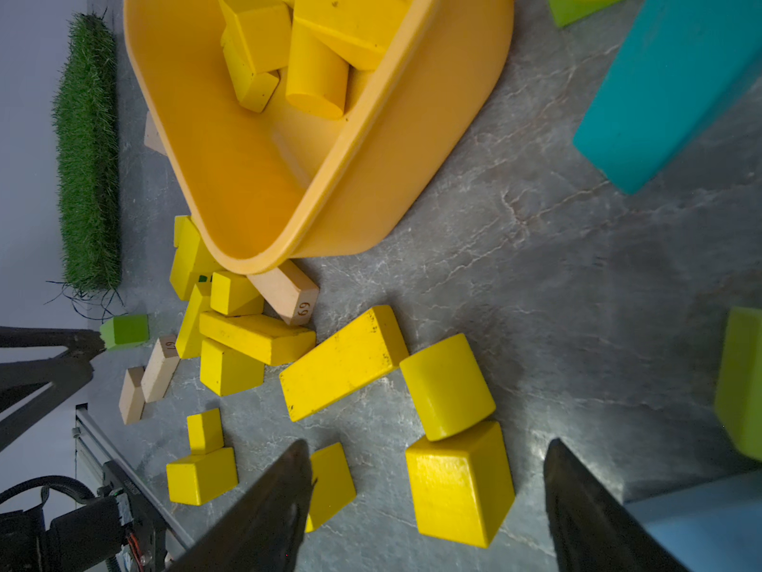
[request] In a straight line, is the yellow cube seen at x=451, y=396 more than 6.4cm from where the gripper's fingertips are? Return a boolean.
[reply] False
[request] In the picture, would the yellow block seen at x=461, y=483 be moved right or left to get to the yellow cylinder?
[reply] Left.
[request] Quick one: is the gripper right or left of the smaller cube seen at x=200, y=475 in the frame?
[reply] Right.
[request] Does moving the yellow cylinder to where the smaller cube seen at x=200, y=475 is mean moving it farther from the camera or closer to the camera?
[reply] Farther.
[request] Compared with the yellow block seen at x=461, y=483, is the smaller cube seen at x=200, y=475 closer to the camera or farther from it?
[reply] Farther.
